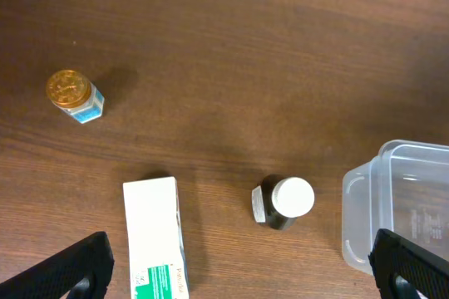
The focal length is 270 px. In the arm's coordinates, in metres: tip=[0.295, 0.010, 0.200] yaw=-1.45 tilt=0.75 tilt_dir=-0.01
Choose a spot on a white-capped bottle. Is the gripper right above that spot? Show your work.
White-capped bottle: pixel (281, 202)
Spot straight below the gripper: (219, 234)
Offset right in the image ~ 0.041 m
Offset up in the image ~ 0.026 m
Image right, in the arm's axes = (cos(yaw), sin(yaw)) = (cos(-1.45), sin(-1.45)) = (0.121, -0.993)
Image up, in the arm's axes = (-sin(yaw), cos(yaw)) = (0.993, 0.121)
Move = offset right * image right + offset up * image up = 0.041 * (0.121, -0.993) + 0.026 * (0.993, 0.121) = (0.031, -0.038) m
Goal = tip + move = (0.295, 0.010) + (0.031, -0.038) = (0.326, -0.028) m
Length of the move = sqrt(0.031**2 + (-0.038)**2) = 0.049 m
Lined up (within 0.02 m)? 0.049 >= 0.02, so no
